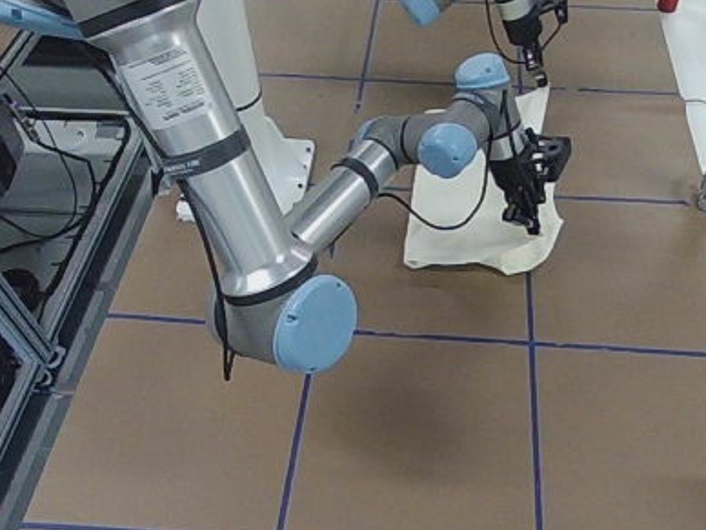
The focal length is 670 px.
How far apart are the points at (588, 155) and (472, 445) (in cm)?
80.9
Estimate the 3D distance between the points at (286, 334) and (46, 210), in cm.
214.6
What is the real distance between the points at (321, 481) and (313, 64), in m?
1.188
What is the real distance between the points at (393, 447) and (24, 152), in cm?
228.8
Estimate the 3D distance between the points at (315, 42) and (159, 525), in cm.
135.1
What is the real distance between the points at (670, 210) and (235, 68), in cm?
92.9
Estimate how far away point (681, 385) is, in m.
1.188
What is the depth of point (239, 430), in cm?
113.1
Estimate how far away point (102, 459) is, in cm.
110.2
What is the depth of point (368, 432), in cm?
112.9
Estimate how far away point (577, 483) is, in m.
1.081
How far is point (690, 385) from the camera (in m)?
1.190
